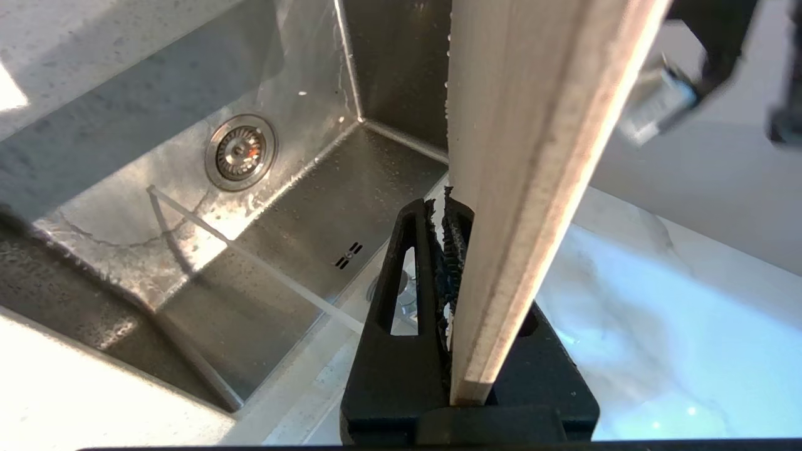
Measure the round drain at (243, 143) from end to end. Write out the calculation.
Actual size ≈ 11.4 cm
Endpoints: (224, 189), (256, 116)
Size in the image = √((256 − 224)² + (189 − 116)²) = 80 px
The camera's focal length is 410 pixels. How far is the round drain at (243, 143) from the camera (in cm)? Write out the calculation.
Depth = focal length × actual size ÷ size in the image = 410 × 11.4 ÷ 80 = 58.4 cm
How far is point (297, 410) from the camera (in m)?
0.568
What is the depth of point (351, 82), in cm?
68.7
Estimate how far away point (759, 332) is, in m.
0.602
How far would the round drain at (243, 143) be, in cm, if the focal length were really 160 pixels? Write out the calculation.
Depth = focal length × actual size ÷ size in the image = 160 × 11.4 ÷ 80 = 22.8 cm
